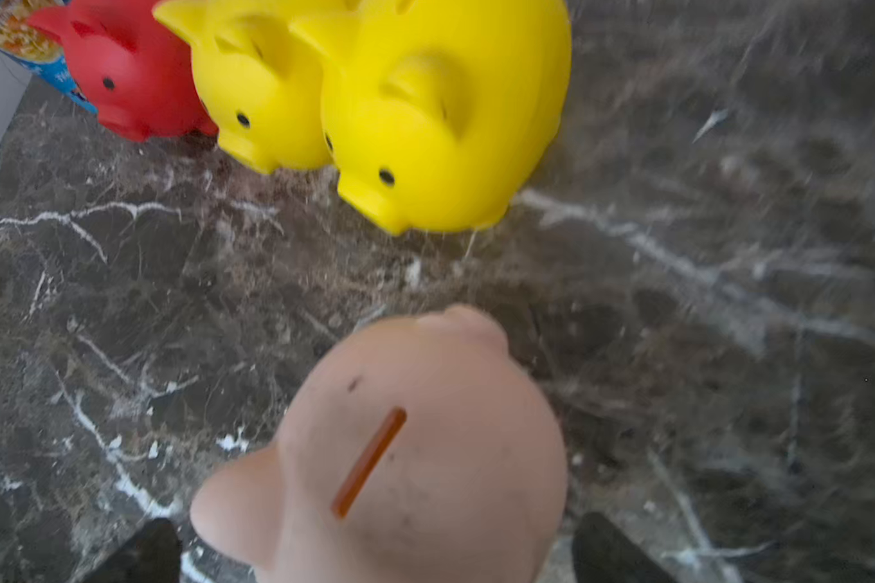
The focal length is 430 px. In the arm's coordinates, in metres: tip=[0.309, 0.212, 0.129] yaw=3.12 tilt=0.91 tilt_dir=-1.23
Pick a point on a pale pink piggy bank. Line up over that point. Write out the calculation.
Pale pink piggy bank: at (418, 430)
Spot straight below the gripper: (410, 531)
Offset right in the picture: about 0.003 m
Offset up in the picture: about 0.023 m
Picture right, in the arm's axes = (cos(yaw), sin(yaw)) = (cos(3.12), sin(3.12)) = (-1.000, 0.022)
Picture up, in the arm's axes = (-sin(yaw), cos(yaw)) = (-0.022, -1.000)
Move = offset right * picture right + offset up * picture up = 0.003 * (-1.000, 0.022) + 0.023 * (-0.022, -1.000) = (-0.004, -0.023) m
Goal = tip + move = (0.309, 0.212) + (-0.004, -0.023) = (0.305, 0.189) m
Distance to move = sqrt((-0.004)^2 + (-0.023)^2) = 0.023 m
Already lined up (within 0.02 m)? 0.023 >= 0.02, so no
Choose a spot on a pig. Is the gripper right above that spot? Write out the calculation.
Pig: at (127, 63)
Spot straight below the gripper: (410, 531)
Offset right in the picture: about -0.189 m
Offset up in the picture: about 0.241 m
Picture right, in the arm's axes = (cos(yaw), sin(yaw)) = (cos(3.12), sin(3.12)) = (-1.000, 0.022)
Picture up, in the arm's axes = (-sin(yaw), cos(yaw)) = (-0.022, -1.000)
Move = offset right * picture right + offset up * picture up = -0.189 * (-1.000, 0.022) + 0.241 * (-0.022, -1.000) = (0.184, -0.245) m
Goal = tip + move = (0.309, 0.212) + (0.184, -0.245) = (0.493, -0.033) m
Distance to move = sqrt(0.184^2 + (-0.245)^2) = 0.306 m
Lined up (within 0.02 m)? 0.306 >= 0.02, so no
